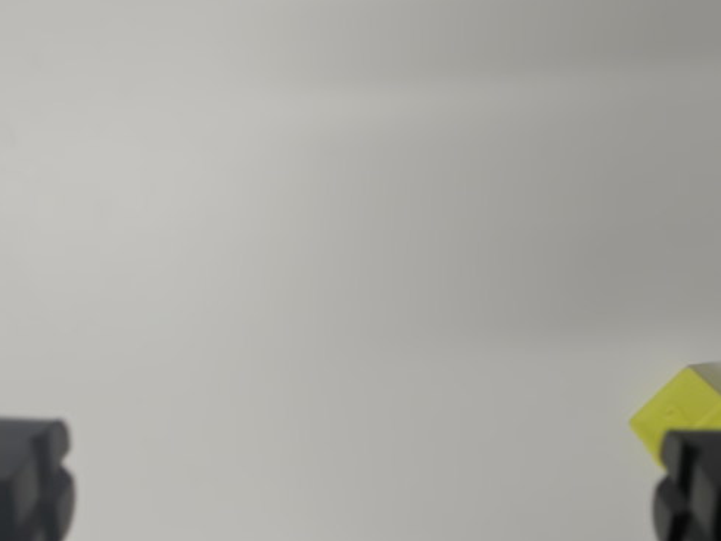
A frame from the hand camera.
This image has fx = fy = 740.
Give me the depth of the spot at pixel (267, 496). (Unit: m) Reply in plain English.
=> The estimated depth of the spot at pixel (267, 496) from the camera is 0.511m.
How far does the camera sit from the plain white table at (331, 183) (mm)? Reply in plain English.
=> From the viewpoint of this photo, the plain white table at (331, 183) is 456mm away.
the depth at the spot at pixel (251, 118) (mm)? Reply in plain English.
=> The camera sees the spot at pixel (251, 118) at a depth of 447mm.
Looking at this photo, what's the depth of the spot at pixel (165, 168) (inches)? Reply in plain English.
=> Along the camera's viewing axis, the spot at pixel (165, 168) is 17.9in out.
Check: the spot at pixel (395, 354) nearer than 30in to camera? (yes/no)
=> yes
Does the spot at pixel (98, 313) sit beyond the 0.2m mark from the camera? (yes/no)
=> yes
